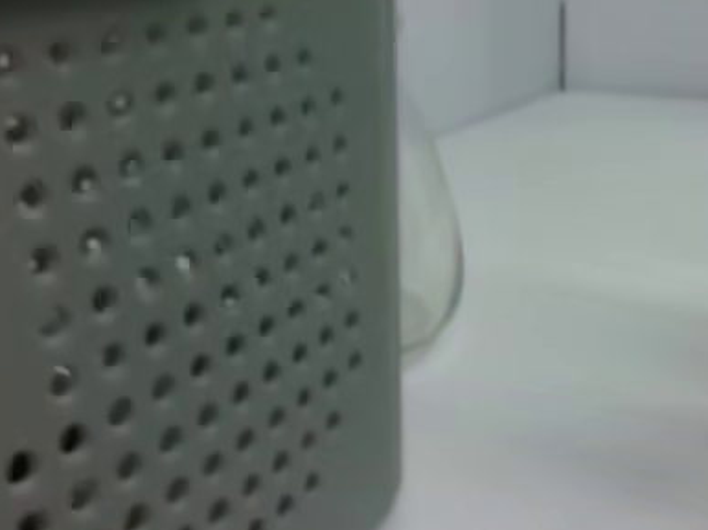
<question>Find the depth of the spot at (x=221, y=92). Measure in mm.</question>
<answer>It's roughly 206 mm from the lens.</answer>
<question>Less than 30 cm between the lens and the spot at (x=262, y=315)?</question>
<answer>Yes</answer>
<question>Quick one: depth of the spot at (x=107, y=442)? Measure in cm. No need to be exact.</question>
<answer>It's 19 cm away.</answer>
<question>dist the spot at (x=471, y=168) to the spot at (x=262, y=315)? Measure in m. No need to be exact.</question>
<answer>Best guess: 0.44 m.</answer>
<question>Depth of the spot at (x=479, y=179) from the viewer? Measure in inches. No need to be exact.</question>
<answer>The depth is 24 in.</answer>
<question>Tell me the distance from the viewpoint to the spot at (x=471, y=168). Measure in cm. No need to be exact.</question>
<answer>It's 65 cm away.</answer>
